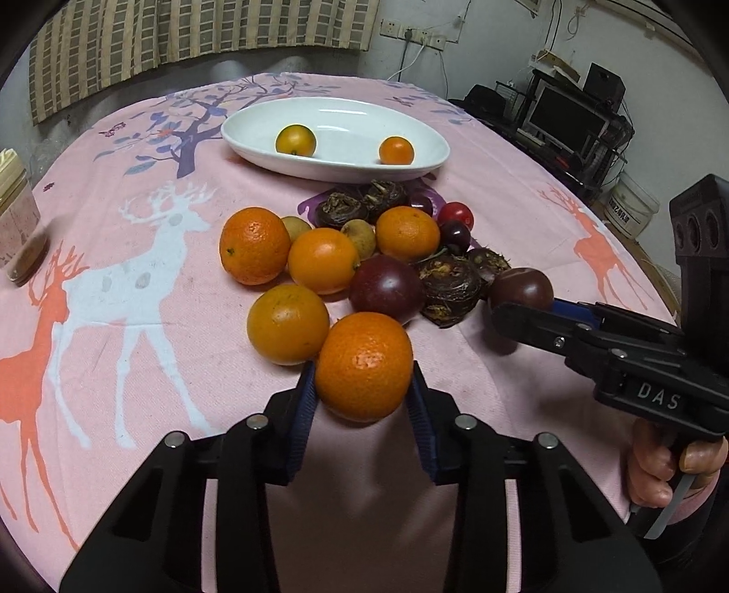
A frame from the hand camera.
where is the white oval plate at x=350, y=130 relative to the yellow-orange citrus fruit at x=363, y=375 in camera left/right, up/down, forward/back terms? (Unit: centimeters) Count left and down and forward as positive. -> (1.4, -25.1, 22.8)
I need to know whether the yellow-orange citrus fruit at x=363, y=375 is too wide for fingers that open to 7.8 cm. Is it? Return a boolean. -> False
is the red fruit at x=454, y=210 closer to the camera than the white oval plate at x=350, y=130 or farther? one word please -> closer
